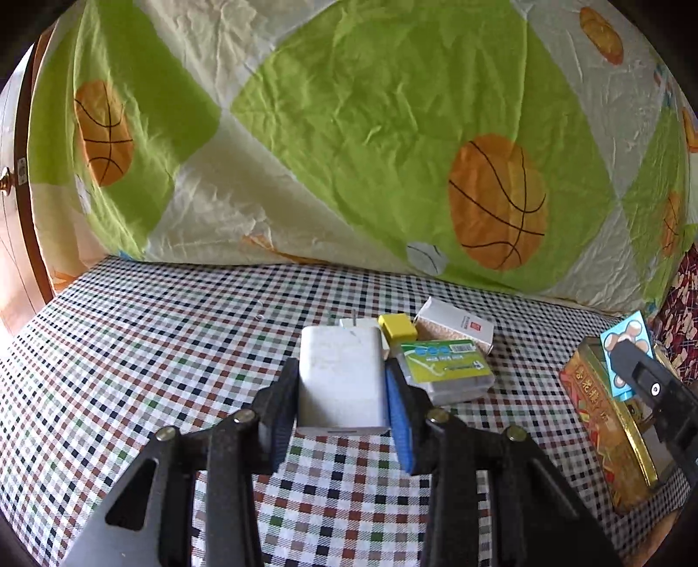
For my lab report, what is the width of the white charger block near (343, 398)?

3.5 centimeters

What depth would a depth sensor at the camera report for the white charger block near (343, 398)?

10.0 centimeters

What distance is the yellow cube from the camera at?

21.7 centimeters

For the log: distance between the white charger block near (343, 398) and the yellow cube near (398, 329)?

12.7 centimeters

